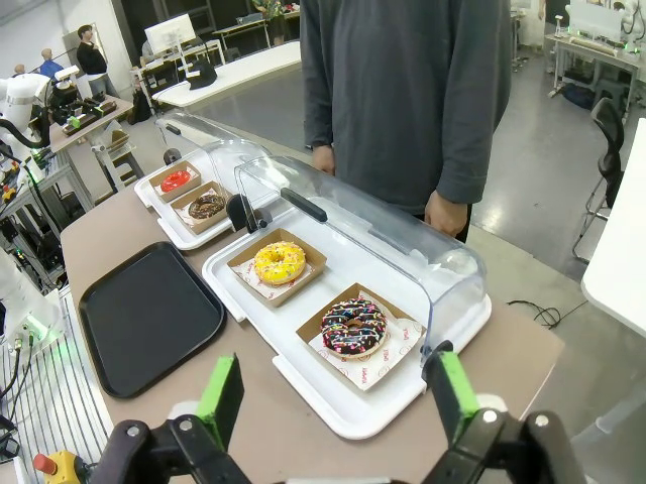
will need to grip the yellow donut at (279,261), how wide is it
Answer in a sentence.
The true width of the yellow donut at (279,261) is 8.9 centimetres.

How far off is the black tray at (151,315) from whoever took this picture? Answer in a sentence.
Measured from the camera, the black tray at (151,315) is 63.3 centimetres away.

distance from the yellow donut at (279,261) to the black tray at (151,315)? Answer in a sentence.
The segment joining the yellow donut at (279,261) and the black tray at (151,315) has a length of 26.9 centimetres.

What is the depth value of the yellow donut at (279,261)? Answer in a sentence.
The camera sees the yellow donut at (279,261) at a depth of 63.9 centimetres.

